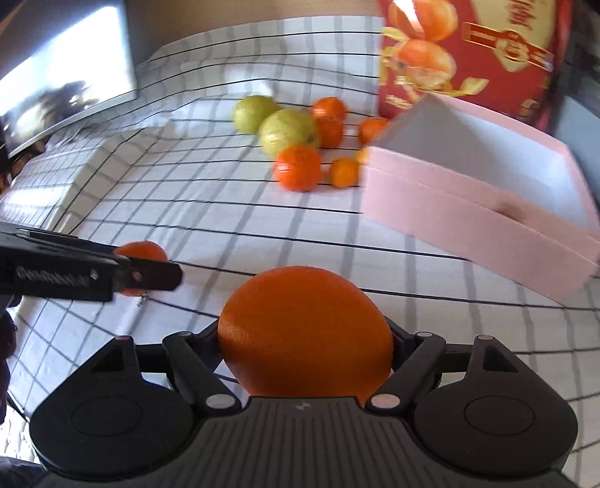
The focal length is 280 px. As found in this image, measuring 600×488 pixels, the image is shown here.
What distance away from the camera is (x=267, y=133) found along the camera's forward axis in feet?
0.888

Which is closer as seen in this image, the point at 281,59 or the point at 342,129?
the point at 342,129

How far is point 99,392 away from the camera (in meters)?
0.049

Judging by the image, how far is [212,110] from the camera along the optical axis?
1.263 feet

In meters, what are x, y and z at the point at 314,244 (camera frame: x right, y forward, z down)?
(0.008, 0.218, -0.007)

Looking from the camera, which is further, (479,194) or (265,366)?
(479,194)

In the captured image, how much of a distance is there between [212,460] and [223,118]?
442 mm

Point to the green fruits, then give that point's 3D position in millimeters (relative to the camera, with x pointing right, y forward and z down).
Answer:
[289,131], at (-14, 259, -120)

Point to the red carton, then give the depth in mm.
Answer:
(480, 45), 208 mm

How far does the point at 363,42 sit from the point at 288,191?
0.297 meters

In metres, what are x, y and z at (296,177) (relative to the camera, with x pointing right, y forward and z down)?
(-0.006, 0.243, -0.067)

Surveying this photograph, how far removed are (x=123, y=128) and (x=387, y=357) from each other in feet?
2.036

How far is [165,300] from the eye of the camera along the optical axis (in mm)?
190

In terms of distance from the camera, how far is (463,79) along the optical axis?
250 millimetres

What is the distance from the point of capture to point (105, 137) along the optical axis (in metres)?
0.348

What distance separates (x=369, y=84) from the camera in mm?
374

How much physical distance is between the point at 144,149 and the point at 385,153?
37.8 centimetres

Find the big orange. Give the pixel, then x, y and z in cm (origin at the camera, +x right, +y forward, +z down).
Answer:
(306,330), at (0.1, 9.3, 2.6)

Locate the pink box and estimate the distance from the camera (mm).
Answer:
(469, 218), 171 mm

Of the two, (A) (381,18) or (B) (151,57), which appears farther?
(B) (151,57)

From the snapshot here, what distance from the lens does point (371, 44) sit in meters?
0.337
